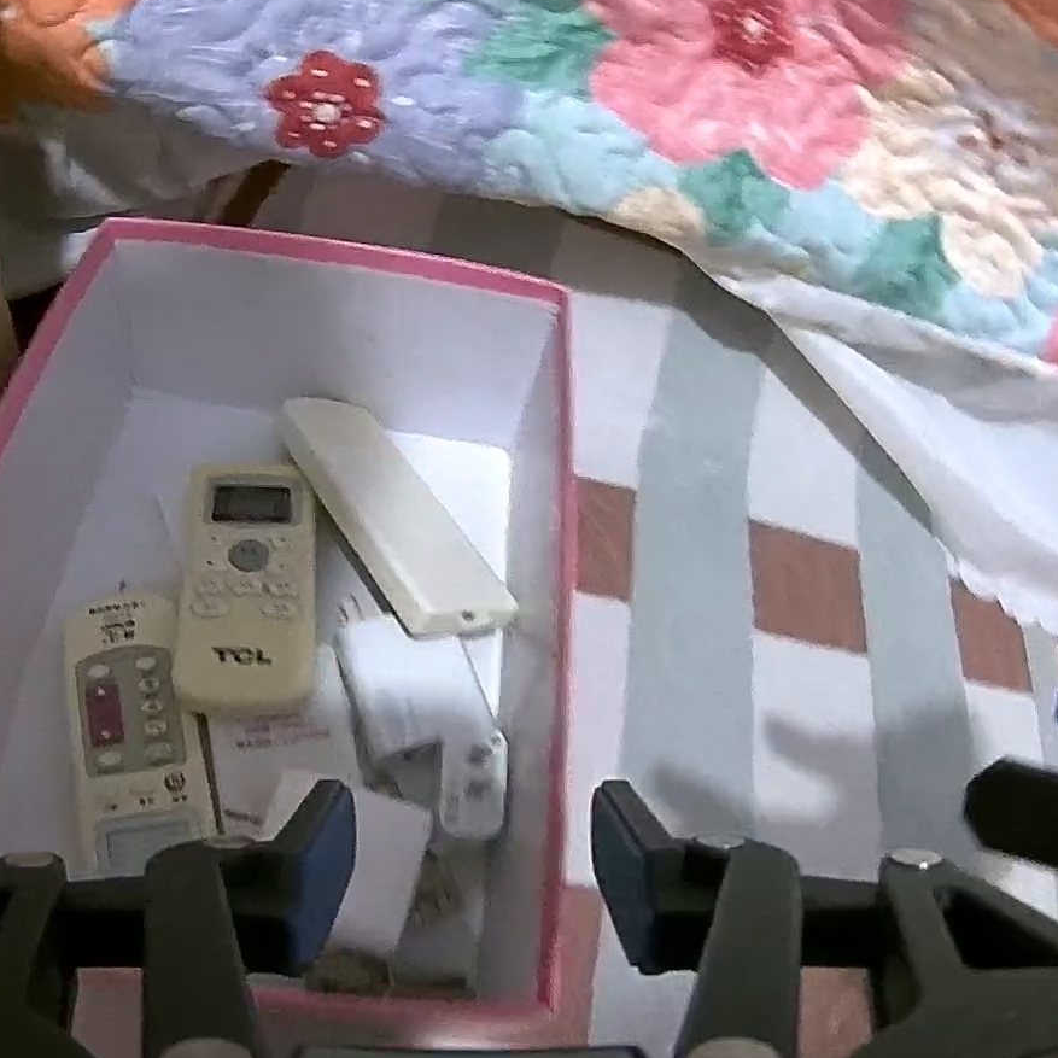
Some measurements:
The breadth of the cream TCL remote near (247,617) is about 5 centimetres.
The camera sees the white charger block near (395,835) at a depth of 29 centimetres.
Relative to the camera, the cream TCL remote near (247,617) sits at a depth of 34 centimetres.
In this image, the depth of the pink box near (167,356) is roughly 40 centimetres.
